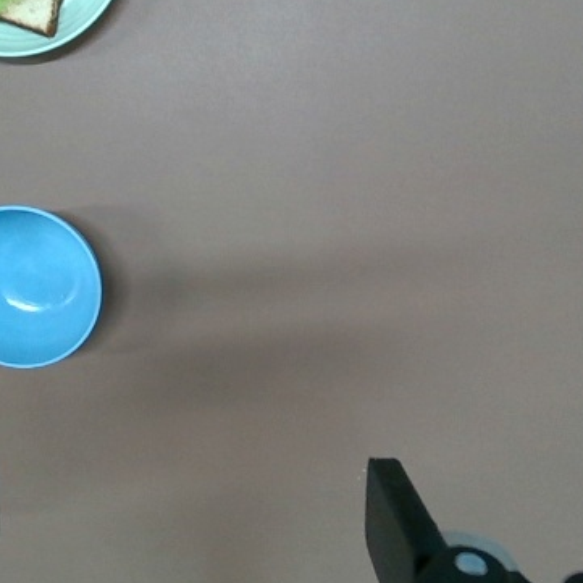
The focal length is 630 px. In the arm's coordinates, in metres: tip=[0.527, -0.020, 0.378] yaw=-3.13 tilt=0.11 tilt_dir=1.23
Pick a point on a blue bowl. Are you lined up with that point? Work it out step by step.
Blue bowl: at (16, 272)
Where the gripper would land: (229, 221)
Error right in the picture ~ -0.186 m
Error up in the picture ~ -0.040 m
Picture right, in the arm's axes = (cos(yaw), sin(yaw)) = (cos(-3.13), sin(-3.13)) = (-1.000, -0.012)
Picture up, in the arm's axes = (-sin(yaw), cos(yaw)) = (0.012, -1.000)
Move = error right * picture right + error up * picture up = -0.186 * (-1.000, -0.012) + (-0.040) * (0.012, -1.000) = (0.186, 0.042) m
Goal = tip + move = (0.527, -0.020) + (0.186, 0.042) = (0.713, 0.022) m
Length of the move = sqrt(0.186**2 + 0.042**2) = 0.191 m
Lined up (within 0.02 m)? 0.191 >= 0.02, so no
